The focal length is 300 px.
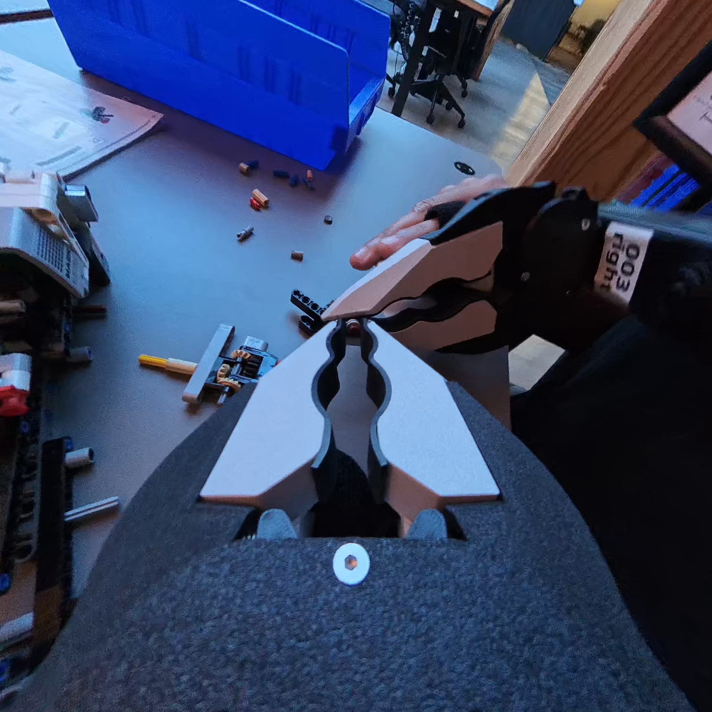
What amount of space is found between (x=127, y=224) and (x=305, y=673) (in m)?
0.275

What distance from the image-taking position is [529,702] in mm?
37

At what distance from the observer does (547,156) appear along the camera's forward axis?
1.899 ft

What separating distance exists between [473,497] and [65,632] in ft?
0.238

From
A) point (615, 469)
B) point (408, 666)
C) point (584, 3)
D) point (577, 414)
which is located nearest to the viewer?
point (408, 666)

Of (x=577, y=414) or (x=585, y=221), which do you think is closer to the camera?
(x=585, y=221)

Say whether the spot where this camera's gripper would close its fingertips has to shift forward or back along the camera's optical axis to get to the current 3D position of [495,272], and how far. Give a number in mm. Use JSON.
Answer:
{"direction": "forward", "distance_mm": 23}

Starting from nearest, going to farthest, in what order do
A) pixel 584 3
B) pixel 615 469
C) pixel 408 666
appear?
1. pixel 408 666
2. pixel 615 469
3. pixel 584 3

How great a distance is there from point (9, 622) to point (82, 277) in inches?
5.53

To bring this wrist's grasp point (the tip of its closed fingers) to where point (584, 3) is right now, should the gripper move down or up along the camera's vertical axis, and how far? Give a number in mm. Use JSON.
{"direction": "up", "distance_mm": 5245}

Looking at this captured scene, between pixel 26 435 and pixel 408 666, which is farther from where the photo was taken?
pixel 26 435

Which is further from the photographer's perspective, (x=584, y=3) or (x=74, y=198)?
(x=584, y=3)

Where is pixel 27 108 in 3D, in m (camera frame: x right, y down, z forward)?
(-0.272, -0.206, 0.248)

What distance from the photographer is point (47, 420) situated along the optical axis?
14.3 centimetres

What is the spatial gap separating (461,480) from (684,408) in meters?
0.201

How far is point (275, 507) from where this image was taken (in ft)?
0.209

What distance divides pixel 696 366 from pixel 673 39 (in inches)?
23.48

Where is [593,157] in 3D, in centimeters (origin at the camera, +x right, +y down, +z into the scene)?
(44.4, -37.1, 55.8)

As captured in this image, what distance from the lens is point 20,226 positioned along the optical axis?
0.121 m

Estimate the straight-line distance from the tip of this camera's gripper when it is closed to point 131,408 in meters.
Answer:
0.124

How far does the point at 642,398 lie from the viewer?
202 millimetres

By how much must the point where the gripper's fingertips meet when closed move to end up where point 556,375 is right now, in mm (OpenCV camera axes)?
(205, 34, 154)

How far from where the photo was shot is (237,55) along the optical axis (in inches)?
10.17

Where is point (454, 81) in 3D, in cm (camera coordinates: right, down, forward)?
(117.0, -326.2, 354.9)

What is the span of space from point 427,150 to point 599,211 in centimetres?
35.2

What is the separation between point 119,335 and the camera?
173mm

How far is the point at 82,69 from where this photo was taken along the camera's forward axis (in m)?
0.305
